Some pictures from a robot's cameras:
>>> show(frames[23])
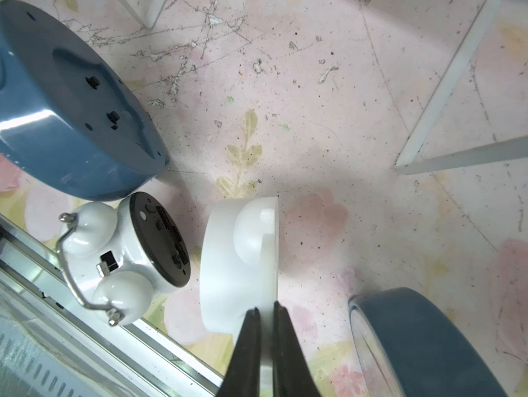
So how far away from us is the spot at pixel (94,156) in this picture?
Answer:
Around 128 millimeters
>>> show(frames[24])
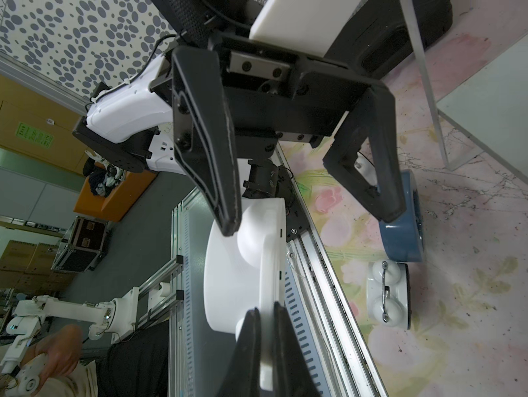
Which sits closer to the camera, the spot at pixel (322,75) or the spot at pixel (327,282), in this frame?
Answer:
The spot at pixel (322,75)
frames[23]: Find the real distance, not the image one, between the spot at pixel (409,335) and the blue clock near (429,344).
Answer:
Around 9 millimeters
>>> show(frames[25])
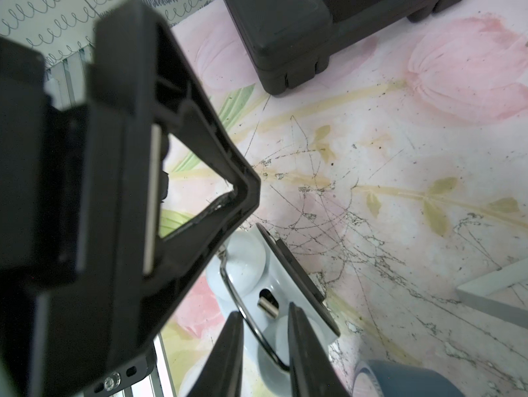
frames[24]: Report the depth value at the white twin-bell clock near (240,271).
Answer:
Around 113 millimeters
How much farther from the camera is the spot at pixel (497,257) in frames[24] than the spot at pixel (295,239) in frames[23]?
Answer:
82 millimeters
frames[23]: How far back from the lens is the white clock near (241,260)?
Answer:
Around 114 millimeters
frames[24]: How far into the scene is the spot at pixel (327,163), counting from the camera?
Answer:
Around 185 millimeters
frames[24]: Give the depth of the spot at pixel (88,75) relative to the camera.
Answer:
Around 535 millimeters
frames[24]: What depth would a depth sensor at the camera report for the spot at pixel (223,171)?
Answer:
Around 92 millimeters
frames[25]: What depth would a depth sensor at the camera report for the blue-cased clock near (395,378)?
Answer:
Around 118 millimeters
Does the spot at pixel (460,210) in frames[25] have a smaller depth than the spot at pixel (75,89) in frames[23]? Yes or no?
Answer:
No
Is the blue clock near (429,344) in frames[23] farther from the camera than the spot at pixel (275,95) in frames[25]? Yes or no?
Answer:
No
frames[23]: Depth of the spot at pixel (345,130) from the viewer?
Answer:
Around 206 millimeters
